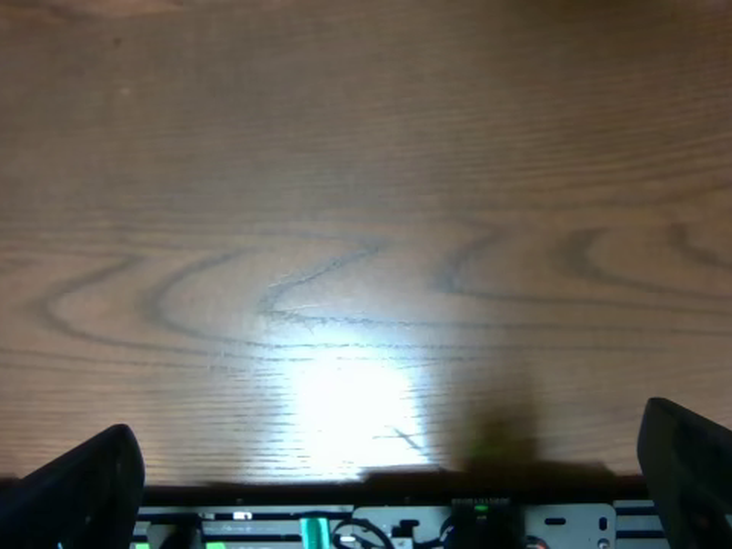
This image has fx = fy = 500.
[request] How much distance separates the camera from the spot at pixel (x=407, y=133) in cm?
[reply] 36.0
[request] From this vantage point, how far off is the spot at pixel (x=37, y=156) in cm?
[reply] 38.9
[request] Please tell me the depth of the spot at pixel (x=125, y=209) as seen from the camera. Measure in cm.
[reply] 39.0
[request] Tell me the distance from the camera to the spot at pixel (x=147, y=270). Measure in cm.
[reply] 39.7
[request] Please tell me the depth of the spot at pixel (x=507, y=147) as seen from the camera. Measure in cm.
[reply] 35.5
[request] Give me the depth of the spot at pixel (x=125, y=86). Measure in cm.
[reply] 37.3
